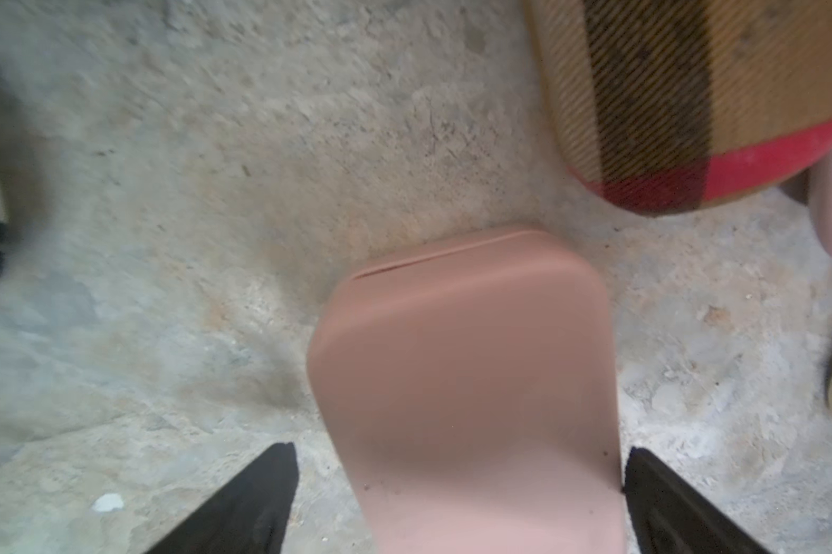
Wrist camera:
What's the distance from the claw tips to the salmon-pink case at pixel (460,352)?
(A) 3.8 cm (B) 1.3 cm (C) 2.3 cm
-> A
